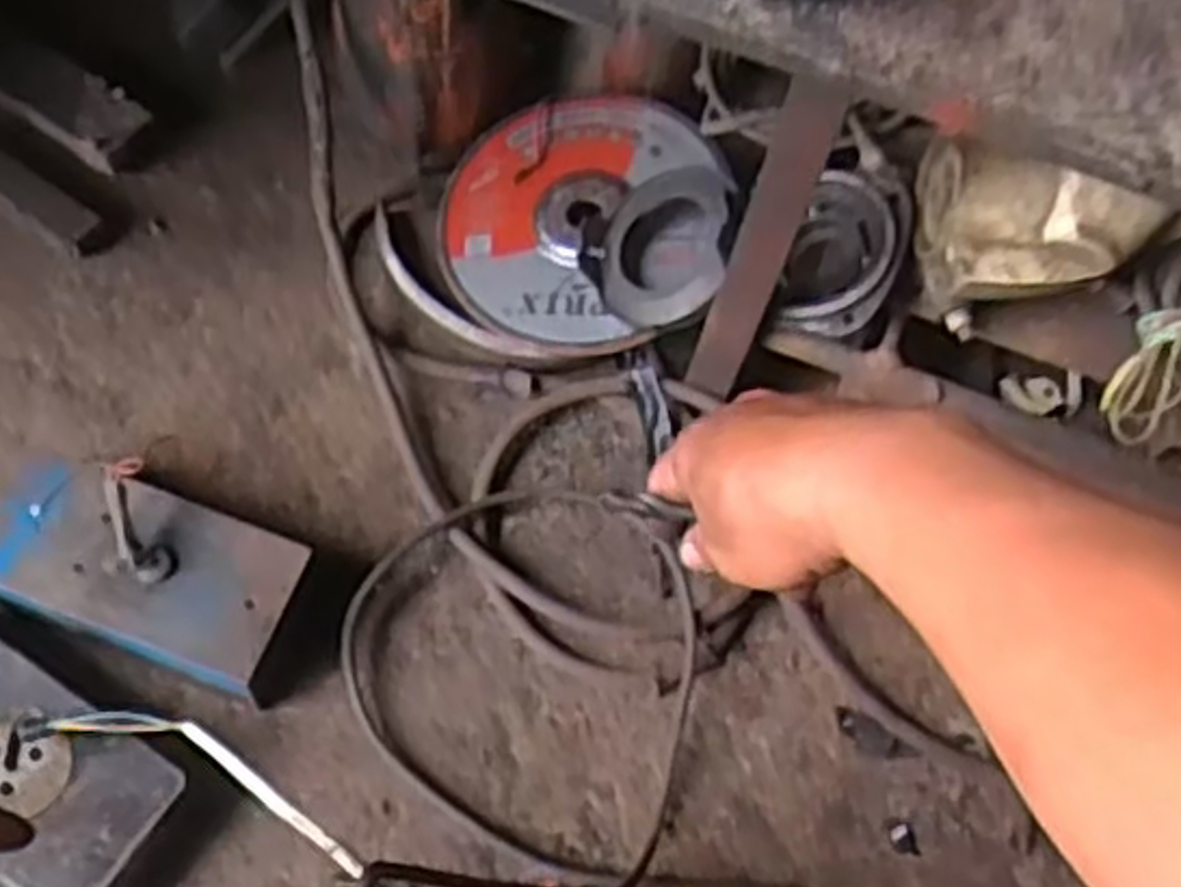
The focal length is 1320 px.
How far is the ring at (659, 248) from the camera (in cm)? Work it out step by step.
Edges: (668, 170), (667, 328)
Physical span ≈ 8.8 cm
Span in pixels = √((668 - 667)² + (328 - 170)²) = 158 px
Distance from the camera = focal length × physical span / span in pixels = 1320 × 8.8 / 158 = 73.5 cm
